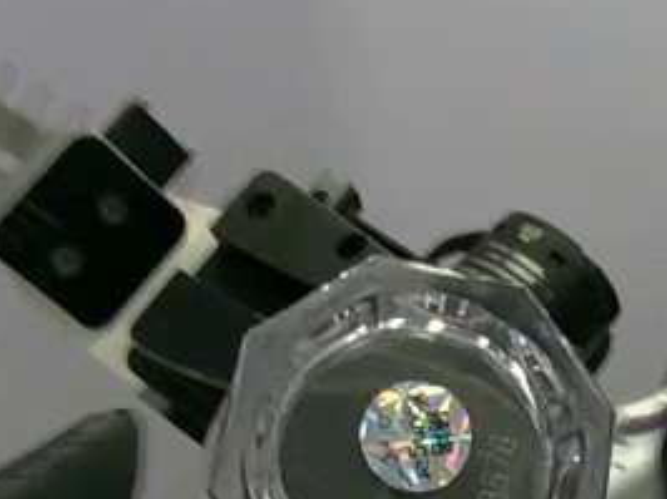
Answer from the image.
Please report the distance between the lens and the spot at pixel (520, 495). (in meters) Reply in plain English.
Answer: The range from the camera to the spot at pixel (520, 495) is 0.131 m.
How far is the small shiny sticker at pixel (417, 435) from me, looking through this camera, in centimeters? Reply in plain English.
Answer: From where the picture was taken, the small shiny sticker at pixel (417, 435) is about 13.2 cm away.
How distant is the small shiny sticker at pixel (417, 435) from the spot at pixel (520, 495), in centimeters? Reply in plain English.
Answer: As the crow flies, the spot at pixel (520, 495) to the small shiny sticker at pixel (417, 435) is 1.6 cm.
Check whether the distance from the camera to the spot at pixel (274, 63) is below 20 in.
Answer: no
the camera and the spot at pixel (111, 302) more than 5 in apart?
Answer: yes
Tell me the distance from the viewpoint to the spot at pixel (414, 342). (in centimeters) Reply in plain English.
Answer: The camera is separated from the spot at pixel (414, 342) by 13.6 cm.
